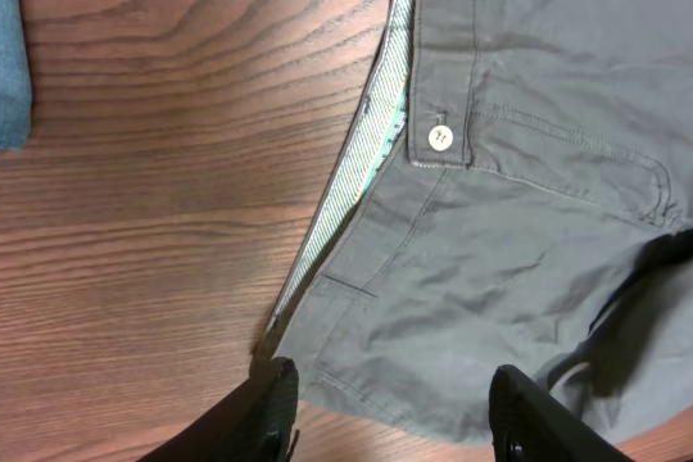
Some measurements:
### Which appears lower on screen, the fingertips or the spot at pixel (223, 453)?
The spot at pixel (223, 453)

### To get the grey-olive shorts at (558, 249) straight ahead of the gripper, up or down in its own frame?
Down

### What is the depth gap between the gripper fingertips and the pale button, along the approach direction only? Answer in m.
0.199 metres

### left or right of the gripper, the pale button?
Right

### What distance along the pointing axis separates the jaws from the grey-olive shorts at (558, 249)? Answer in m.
0.211 metres

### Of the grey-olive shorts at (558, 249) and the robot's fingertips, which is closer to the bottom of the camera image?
The robot's fingertips

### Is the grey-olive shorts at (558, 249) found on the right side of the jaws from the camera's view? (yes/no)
Yes

